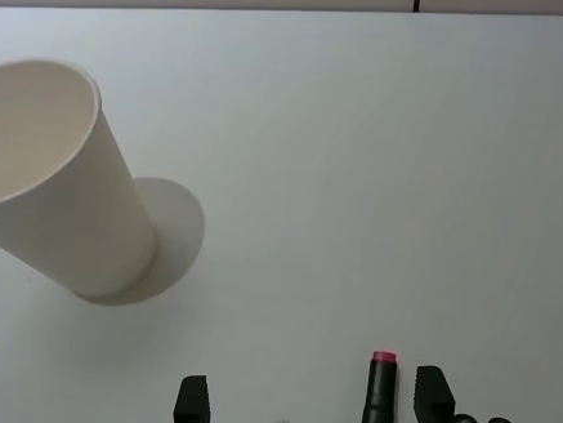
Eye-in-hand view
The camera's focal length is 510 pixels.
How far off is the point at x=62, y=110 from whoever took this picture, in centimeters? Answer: 27.0 cm.
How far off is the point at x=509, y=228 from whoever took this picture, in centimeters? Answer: 29.1 cm.
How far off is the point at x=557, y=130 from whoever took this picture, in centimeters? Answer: 32.4 cm.
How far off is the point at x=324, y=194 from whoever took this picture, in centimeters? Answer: 32.2 cm.
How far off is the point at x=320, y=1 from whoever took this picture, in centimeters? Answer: 41.9 cm.
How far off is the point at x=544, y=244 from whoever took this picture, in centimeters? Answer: 28.3 cm.
